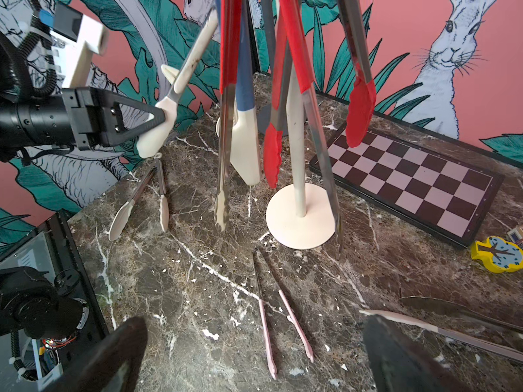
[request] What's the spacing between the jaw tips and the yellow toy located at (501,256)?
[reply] It measures 0.427 m.
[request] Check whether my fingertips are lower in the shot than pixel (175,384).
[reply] No.
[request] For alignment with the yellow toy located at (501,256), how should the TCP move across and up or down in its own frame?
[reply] It's 0.362 m to the right and 0.121 m down.
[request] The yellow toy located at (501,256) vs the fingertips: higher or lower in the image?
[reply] The yellow toy located at (501,256) is higher in the image.
